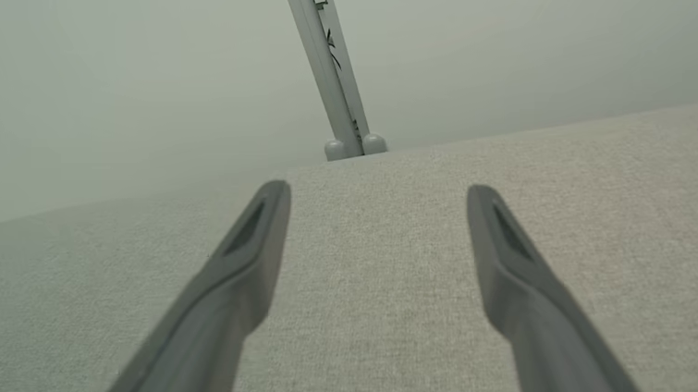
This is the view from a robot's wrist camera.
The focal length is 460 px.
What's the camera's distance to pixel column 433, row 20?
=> Around 63 centimetres.
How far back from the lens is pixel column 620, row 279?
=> Around 25 centimetres.
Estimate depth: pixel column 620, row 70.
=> Around 62 centimetres.
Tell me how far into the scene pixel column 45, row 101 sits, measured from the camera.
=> Around 85 centimetres.
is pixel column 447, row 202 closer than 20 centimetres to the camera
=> No.
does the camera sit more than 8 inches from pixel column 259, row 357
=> Yes.
